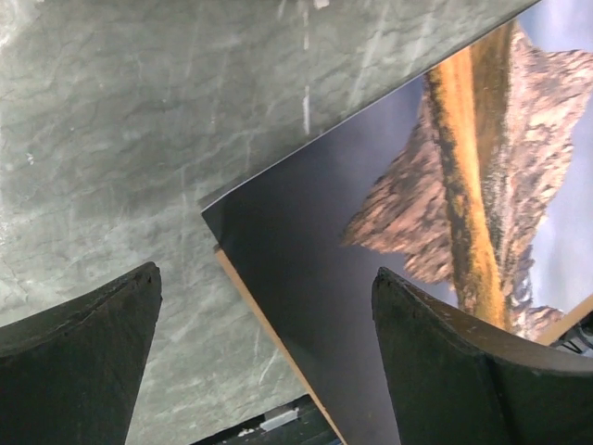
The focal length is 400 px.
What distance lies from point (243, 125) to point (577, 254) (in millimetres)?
344

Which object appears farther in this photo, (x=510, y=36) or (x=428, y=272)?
(x=428, y=272)

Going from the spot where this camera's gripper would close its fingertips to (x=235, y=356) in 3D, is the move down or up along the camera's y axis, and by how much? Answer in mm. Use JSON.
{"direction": "down", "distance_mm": 65}

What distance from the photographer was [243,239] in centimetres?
21.3

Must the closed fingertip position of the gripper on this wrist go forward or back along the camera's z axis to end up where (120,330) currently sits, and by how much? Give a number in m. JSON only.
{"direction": "back", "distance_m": 0.040}

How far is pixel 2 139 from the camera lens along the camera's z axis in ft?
0.48

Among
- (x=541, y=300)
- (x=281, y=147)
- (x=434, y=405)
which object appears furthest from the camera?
(x=541, y=300)

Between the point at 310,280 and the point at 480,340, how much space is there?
16.4 cm

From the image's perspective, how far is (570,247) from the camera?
1.187 ft

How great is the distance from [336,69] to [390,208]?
3.61 inches

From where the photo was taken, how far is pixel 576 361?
0.07 m

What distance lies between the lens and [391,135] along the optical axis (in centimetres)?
22.9

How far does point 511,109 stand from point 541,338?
25.4 centimetres

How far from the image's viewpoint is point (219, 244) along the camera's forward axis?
20.9cm

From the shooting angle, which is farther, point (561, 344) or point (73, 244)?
point (561, 344)

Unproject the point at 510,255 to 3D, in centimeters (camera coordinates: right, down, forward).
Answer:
(17.3, 2.7, 32.7)

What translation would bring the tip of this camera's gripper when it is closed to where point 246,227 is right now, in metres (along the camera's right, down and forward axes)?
(-0.015, -0.016, 0.062)

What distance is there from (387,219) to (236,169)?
10.5cm

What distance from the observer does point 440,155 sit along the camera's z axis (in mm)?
251

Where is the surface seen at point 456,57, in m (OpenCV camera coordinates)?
(0.090, -0.093, 0.228)

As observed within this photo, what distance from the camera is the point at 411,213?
25.9 cm

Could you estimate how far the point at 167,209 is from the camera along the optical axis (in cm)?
18.9

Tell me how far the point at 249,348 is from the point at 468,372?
194 millimetres

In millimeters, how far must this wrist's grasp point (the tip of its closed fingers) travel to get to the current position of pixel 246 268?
74

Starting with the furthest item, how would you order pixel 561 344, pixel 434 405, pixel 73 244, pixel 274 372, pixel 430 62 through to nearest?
pixel 561 344
pixel 274 372
pixel 430 62
pixel 73 244
pixel 434 405

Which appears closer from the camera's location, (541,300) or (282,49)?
(282,49)

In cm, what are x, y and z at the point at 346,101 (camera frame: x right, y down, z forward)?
(2.6, -6.4, 21.2)
